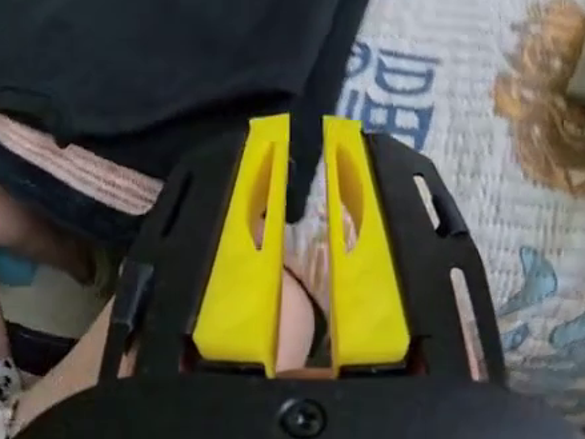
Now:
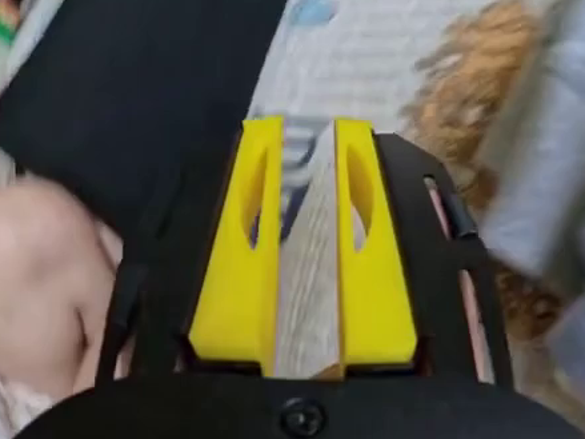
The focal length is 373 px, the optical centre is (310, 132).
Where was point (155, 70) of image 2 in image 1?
[222, 1]
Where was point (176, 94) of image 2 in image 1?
[262, 22]
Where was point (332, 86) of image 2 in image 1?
[439, 33]
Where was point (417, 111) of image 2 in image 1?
[517, 58]
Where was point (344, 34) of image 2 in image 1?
out of view
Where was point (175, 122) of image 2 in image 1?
[265, 47]
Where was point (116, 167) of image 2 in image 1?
[167, 92]
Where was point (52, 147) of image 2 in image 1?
[36, 80]
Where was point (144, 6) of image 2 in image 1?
out of view
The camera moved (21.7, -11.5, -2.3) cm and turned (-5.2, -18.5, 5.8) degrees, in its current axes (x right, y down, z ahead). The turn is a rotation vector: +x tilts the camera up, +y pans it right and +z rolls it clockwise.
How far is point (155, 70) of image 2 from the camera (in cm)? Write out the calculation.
Match in image 1: (222, 1)
Lens distortion: too large to triangulate
Depth ≈ 45.7 cm
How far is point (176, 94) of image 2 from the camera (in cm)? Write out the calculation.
Match in image 1: (262, 22)
Lens distortion: small
With the camera's turn undone = (262, 22) rotated by (5.2, 18.5, -5.8) degrees = (371, -17)
Shift in x = 371 − 176 = 195 px
Pixels from centre = 371 − 310 = 61 px
Depth = (focal length × move right − pixels from centre × move ahead) / shift = (373 × 21.7 − 61 × (-2.3)) / 195 = (8094.1 − (-140.3)) / 195 = 8234.4 / 195 = 42.2 cm
